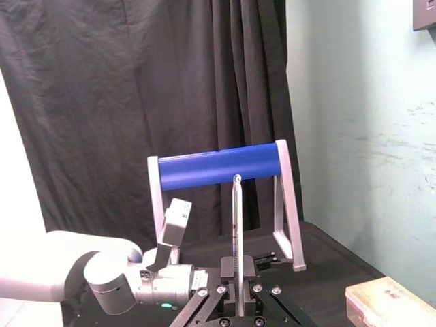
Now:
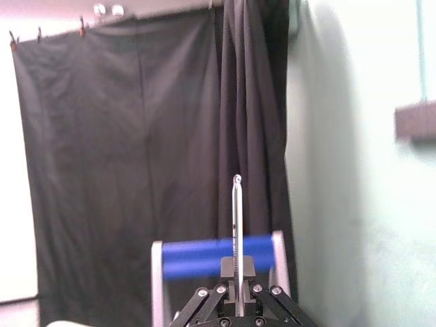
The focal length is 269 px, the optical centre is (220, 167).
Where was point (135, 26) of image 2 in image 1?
out of view
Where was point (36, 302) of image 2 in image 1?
hidden
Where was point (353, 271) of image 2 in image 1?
[359, 189]
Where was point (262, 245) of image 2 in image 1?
[267, 150]
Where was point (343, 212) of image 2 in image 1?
[349, 130]
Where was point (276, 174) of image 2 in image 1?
[278, 90]
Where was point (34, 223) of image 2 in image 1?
[32, 169]
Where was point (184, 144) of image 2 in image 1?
[177, 73]
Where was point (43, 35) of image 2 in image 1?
out of view
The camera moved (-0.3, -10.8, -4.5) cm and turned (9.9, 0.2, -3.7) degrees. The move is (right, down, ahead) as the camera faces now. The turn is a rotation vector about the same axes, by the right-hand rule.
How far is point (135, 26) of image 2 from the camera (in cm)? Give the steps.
Same point in image 1: out of view, so can't triangulate
Estimated depth ≈ 132.0 cm
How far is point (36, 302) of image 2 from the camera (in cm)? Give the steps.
Same point in image 1: hidden, so can't triangulate
Estimated depth ≈ 135.6 cm
